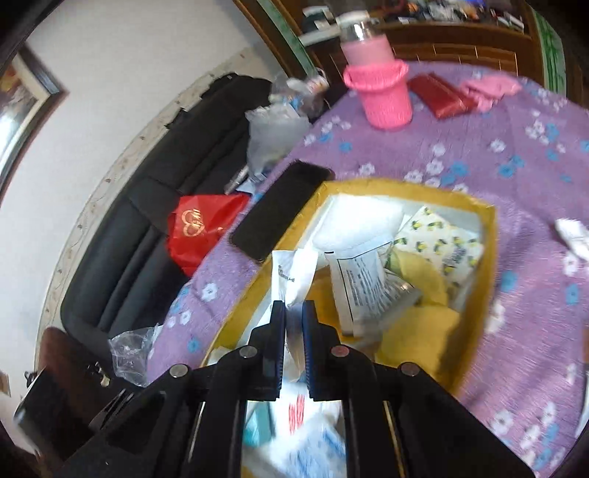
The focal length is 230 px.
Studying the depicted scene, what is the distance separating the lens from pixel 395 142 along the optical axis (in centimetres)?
27.0

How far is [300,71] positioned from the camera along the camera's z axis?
1.191m

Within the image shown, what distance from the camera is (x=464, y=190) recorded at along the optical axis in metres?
0.186

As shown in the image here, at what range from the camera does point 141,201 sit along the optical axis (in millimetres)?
853

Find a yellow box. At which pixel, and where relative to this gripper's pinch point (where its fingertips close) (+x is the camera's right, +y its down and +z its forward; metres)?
[479, 257], offset (0.143, -0.029, 0.003)

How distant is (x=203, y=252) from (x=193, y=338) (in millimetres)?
578

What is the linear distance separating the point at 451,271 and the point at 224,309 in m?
0.247

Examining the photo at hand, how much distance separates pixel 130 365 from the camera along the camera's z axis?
2.628 feet

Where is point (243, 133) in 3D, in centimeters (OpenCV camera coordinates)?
(-26.2, -59.7, 105.3)

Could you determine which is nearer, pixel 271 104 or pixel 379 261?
pixel 379 261

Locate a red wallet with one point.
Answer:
(442, 96)

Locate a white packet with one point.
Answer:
(295,274)

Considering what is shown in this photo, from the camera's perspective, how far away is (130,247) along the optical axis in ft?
2.781

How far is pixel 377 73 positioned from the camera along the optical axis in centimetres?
21.6

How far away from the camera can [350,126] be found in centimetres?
32.8

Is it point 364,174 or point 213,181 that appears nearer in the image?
point 364,174

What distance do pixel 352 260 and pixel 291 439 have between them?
15.8 cm

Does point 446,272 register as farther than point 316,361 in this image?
Yes

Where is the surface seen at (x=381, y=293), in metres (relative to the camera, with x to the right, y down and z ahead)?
(0.063, 0.032, 0.151)

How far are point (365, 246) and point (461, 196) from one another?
9.8 cm
